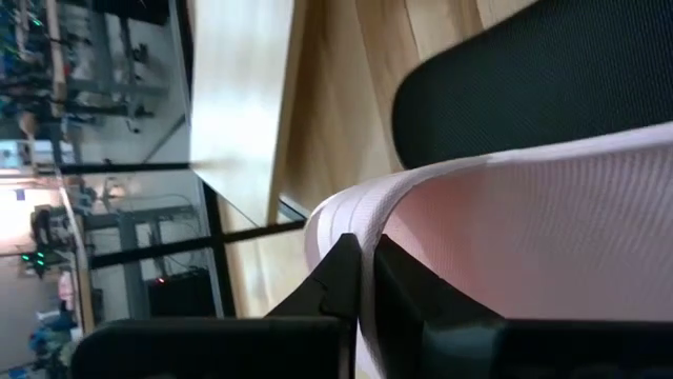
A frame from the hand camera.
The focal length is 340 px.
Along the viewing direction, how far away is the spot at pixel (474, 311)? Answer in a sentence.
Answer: The spot at pixel (474, 311) lies at roughly 6.1cm from the camera.
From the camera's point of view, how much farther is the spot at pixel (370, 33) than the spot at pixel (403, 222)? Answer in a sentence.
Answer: The depth of the spot at pixel (370, 33) exceeds that of the spot at pixel (403, 222) by 12.9cm.
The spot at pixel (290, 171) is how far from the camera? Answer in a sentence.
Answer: By my estimate, the spot at pixel (290, 171) is 36.0cm from the camera.
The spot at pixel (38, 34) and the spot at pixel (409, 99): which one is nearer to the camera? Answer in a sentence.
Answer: Of the spot at pixel (38, 34) and the spot at pixel (409, 99), the one in front from the camera's view is the spot at pixel (409, 99).
